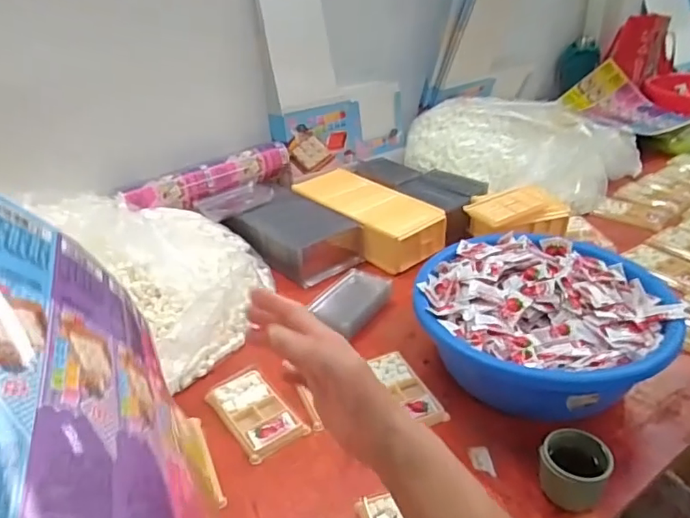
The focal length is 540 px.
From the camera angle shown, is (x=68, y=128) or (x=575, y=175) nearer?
(x=68, y=128)

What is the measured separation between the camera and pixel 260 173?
3.728 feet

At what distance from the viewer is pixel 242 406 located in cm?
71.1

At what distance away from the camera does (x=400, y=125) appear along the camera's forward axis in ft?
4.374

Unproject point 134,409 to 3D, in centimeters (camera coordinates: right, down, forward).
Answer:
(-11.1, 7.9, 28.6)

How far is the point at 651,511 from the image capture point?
2.555 feet

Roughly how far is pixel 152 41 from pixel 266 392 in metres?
0.729

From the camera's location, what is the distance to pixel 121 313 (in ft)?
1.091

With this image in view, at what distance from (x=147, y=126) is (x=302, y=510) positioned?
0.851 metres

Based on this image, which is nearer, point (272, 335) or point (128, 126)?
point (272, 335)

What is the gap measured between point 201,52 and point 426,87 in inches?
21.66

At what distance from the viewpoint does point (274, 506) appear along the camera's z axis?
60.1 cm

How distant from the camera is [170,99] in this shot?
1.123m

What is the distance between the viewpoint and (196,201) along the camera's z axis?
1082 mm

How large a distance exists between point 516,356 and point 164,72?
0.871 metres

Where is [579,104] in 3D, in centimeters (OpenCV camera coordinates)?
(68.3, -45.0, 158.0)

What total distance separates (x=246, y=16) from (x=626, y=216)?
87.7cm

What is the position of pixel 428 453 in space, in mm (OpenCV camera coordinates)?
(53, 124, 346)

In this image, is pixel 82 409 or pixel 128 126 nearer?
pixel 82 409

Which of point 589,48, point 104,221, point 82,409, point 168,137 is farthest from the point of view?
point 589,48

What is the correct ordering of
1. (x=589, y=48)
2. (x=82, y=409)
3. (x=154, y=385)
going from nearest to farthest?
(x=82, y=409) < (x=154, y=385) < (x=589, y=48)

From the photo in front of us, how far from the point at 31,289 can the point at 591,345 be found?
606 mm

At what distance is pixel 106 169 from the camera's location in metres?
1.136
